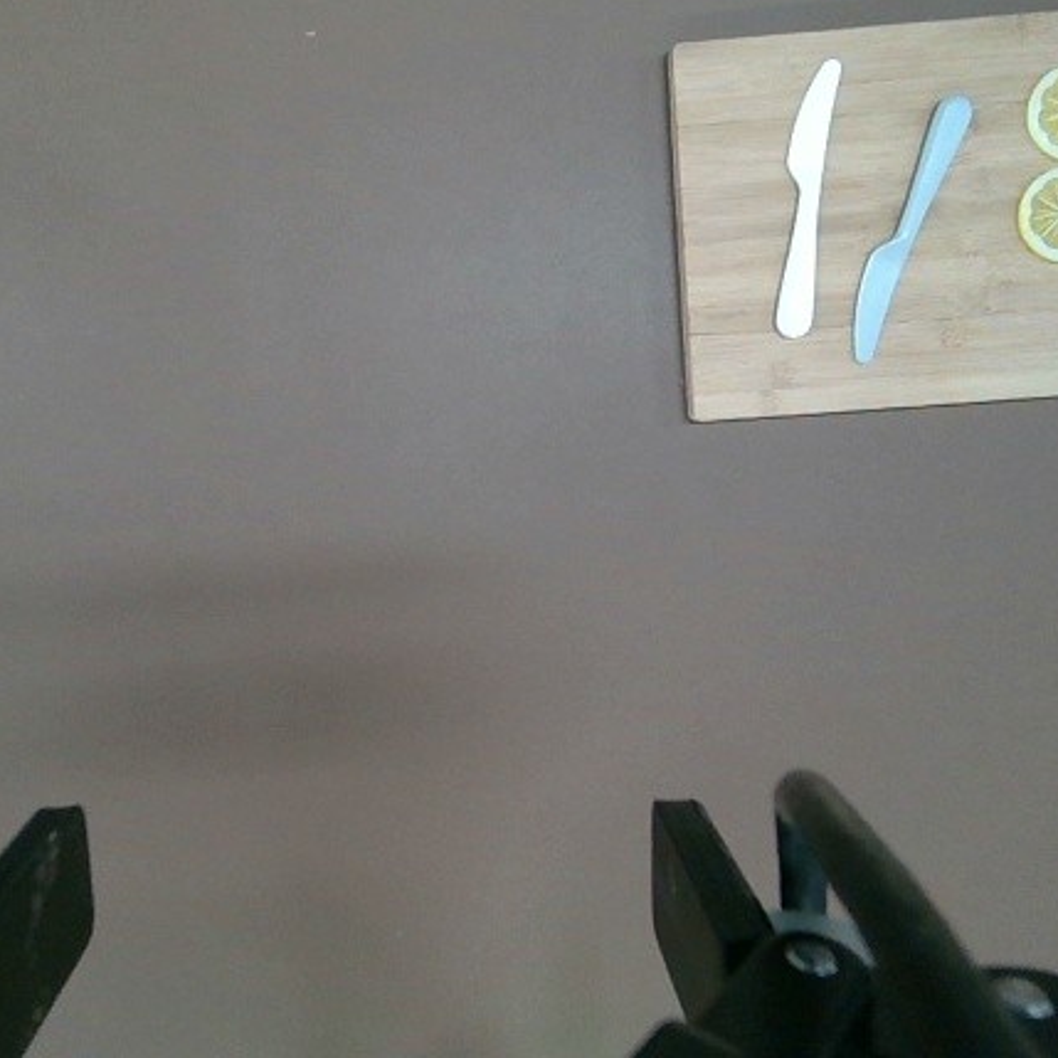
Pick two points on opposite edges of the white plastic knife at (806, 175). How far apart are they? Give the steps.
Real span ≈ 16.8 cm
Opposite edges: (789, 337), (819, 67)
Span in the image = √((819 - 789)² + (337 - 67)²) = 272 px
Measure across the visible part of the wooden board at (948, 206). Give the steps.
Real span ≈ 23.6 cm
Opposite edges: (935, 23), (962, 400)
Span in the image = √((962 - 935)² + (400 - 23)²) = 378 px
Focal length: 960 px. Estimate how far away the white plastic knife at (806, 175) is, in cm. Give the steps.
Distance = focal length × real span / span in the image = 960 × 16.8 / 272 = 59.3 cm
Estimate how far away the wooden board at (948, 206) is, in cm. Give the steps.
Distance = focal length × real span / span in the image = 960 × 23.6 / 378 = 59.9 cm
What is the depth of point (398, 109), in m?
0.618
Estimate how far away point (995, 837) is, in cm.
64.1
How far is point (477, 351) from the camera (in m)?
0.628
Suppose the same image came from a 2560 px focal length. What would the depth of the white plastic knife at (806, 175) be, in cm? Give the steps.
Distance = focal length × real span / span in the image = 2560 × 16.8 / 272 = 158.1 cm
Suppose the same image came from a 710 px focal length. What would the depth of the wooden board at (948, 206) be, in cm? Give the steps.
Distance = focal length × real span / span in the image = 710 × 23.6 / 378 = 44.3 cm
